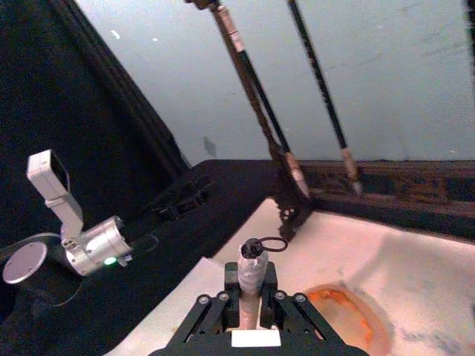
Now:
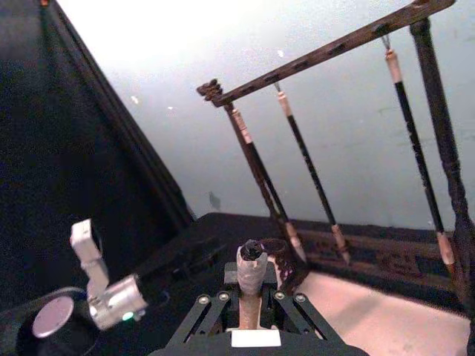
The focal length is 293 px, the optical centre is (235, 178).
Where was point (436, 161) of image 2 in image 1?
[472, 71]
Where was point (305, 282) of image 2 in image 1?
[307, 222]
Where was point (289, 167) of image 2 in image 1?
[290, 98]
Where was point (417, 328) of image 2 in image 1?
[440, 264]
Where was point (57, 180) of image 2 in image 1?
[36, 126]
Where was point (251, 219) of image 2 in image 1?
[248, 163]
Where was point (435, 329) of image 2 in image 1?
[462, 265]
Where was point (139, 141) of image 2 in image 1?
[125, 82]
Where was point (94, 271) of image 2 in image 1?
[63, 210]
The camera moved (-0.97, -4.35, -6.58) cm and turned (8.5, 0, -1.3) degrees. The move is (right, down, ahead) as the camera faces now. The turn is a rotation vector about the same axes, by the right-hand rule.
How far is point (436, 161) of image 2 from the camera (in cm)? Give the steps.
In image 1: (472, 71)
Lens distortion: small
Without the rotation = (472, 71) rotated by (-8.5, 0, 1.3) degrees = (464, 123)
Disparity in y = 123 − 161 = -38 px
Pixels from centre = 123 − 178 = -55 px
Depth = (focal length × move down − pixels from centre × move ahead) ÷ disparity = (293 × (-4.35) − (-55) × (-6.58)) ÷ (-38) = (-1274.55 − 361.9) ÷ (-38) = -1636.45 ÷ (-38) = 43.1 cm
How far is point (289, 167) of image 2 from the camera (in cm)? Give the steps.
In image 1: (290, 98)
Lens distortion: small
Without the rotation = (290, 98) rotated by (-8.5, 0, 1.3) degrees = (290, 144)
Disparity in y = 144 − 167 = -23 px
Pixels from centre = 144 − 178 = -34 px
Depth = (focal length × move down − pixels from centre × move ahead) ÷ disparity = (293 × (-4.35) − (-34) × (-6.58)) ÷ (-23) = (-1274.55 − 223.72) ÷ (-23) = -1498.27 ÷ (-23) = 65.1 cm
